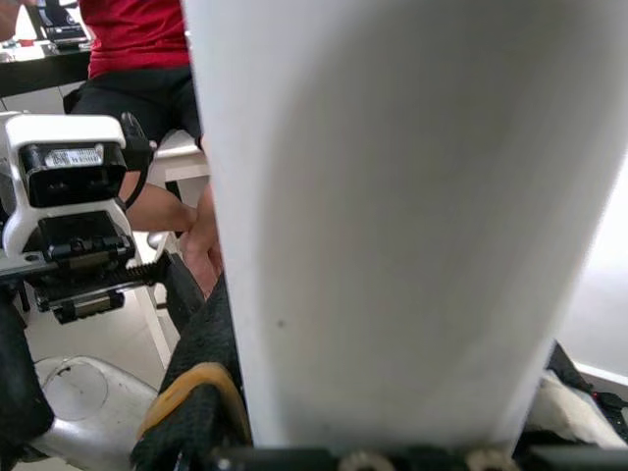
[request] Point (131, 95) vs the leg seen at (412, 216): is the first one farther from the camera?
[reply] Yes.
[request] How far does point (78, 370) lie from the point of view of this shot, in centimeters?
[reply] 32.3
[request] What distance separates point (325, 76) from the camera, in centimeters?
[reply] 4.2
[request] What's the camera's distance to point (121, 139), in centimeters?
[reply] 19.6
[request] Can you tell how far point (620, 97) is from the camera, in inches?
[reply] 1.7
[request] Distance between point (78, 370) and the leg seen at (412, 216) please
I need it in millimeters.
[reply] 364
